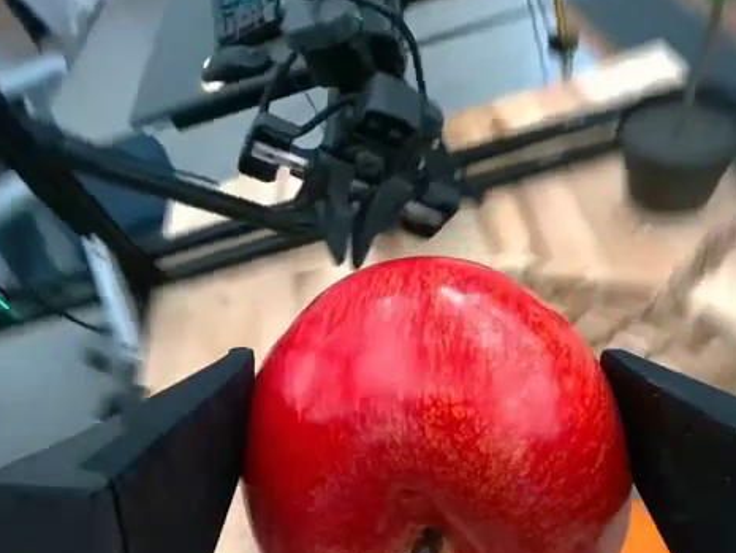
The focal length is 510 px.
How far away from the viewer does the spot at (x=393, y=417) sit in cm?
approx. 7.8 cm

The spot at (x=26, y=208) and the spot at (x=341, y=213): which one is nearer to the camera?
the spot at (x=341, y=213)

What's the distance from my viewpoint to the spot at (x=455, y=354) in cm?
approx. 8.1 cm

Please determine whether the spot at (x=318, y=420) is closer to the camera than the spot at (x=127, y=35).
yes

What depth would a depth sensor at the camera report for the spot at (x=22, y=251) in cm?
approx. 109.8 cm

